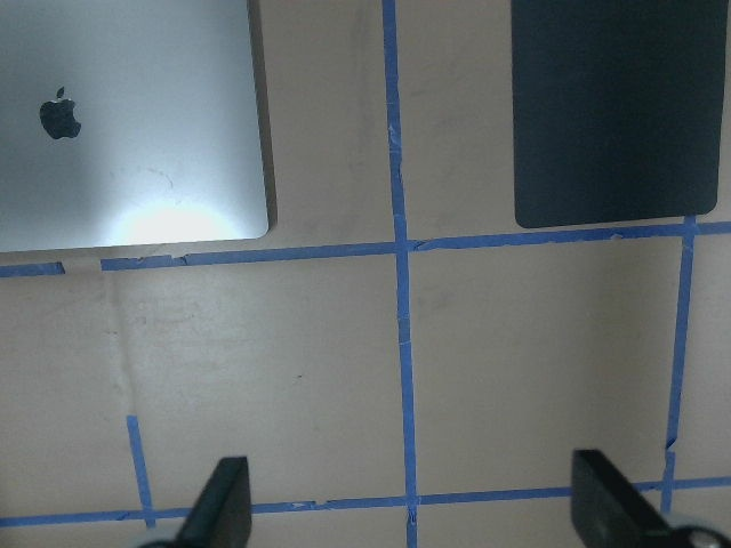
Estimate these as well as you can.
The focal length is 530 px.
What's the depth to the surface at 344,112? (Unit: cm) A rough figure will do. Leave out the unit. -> 42
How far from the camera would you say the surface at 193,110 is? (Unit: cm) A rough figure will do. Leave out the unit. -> 41
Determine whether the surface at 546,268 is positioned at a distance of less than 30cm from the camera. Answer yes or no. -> No.
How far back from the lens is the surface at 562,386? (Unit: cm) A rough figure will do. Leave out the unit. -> 47
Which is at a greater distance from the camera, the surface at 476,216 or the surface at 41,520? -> surface at 41,520
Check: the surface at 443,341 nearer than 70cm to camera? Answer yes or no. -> Yes.
